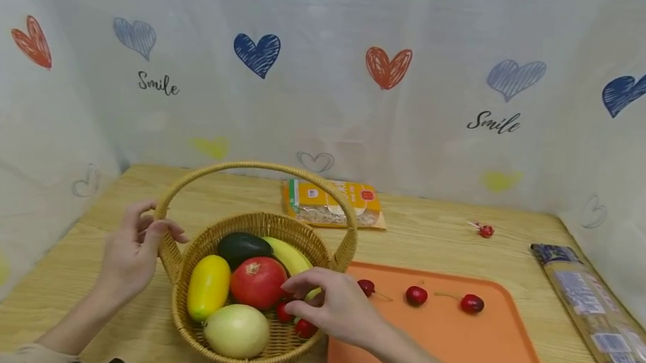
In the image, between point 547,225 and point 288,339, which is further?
point 547,225

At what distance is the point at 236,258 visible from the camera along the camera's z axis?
50.5cm

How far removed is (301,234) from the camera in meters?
0.553

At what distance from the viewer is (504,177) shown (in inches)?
27.91

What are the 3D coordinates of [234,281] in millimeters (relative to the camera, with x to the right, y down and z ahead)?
(-126, 158, 451)

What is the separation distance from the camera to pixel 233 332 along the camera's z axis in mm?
376

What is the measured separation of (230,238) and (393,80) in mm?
391

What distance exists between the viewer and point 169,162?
0.745 metres

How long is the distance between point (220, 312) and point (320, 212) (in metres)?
0.317

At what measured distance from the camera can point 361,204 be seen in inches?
26.56

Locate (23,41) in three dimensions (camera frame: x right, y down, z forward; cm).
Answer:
(-43.4, -22.5, 45.9)

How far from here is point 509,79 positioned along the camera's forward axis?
1.836ft

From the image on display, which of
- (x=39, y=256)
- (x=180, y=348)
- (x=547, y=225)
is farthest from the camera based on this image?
(x=547, y=225)

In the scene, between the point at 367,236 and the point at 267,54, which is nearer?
the point at 267,54

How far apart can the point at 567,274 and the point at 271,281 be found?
0.532m

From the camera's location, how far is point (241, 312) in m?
0.396

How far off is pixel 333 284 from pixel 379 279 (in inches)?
8.21

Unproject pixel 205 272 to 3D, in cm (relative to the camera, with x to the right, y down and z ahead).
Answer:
(-17.2, 14.7, 45.8)

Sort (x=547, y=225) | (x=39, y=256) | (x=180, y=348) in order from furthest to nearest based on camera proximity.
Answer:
(x=547, y=225) → (x=39, y=256) → (x=180, y=348)

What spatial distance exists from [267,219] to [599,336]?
0.552 meters

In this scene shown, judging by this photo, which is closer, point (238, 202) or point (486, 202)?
point (238, 202)

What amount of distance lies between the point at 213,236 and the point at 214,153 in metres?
0.267

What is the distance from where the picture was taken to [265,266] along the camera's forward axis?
1.505ft
